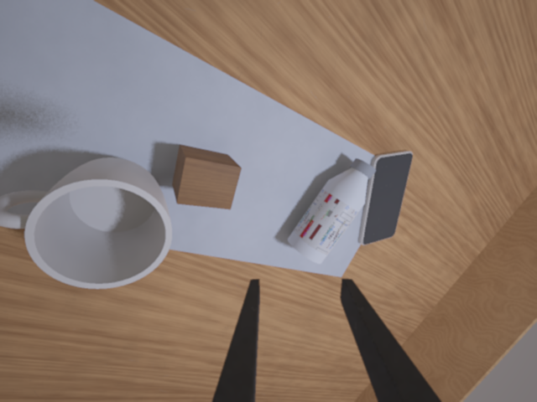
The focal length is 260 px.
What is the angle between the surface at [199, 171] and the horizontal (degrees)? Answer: 0 deg.
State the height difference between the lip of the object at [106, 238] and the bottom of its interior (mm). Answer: 76 mm.
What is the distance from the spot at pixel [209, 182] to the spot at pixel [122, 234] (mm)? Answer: 115 mm.
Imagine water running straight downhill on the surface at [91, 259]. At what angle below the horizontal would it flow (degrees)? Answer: 88 deg.
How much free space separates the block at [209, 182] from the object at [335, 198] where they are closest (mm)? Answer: 112 mm.
